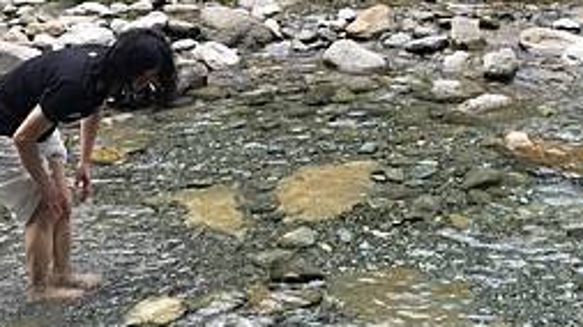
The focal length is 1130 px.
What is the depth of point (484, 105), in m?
6.301
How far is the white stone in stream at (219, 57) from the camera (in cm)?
721.5
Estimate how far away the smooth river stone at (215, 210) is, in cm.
504.7
